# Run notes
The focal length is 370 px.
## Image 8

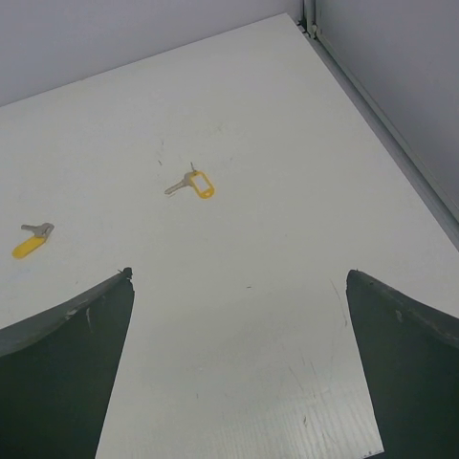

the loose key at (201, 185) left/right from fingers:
5.3 centimetres to the left.
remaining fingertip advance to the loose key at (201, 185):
28.6 centimetres.
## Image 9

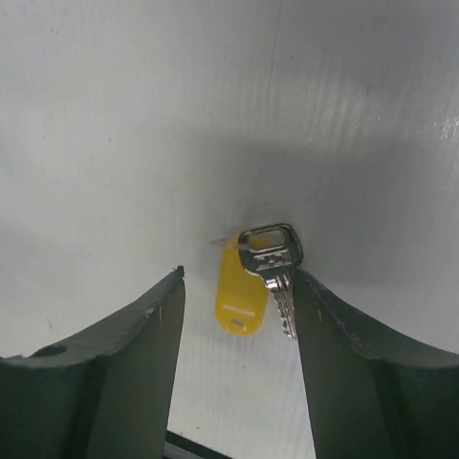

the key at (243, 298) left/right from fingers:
0.2 centimetres to the right.
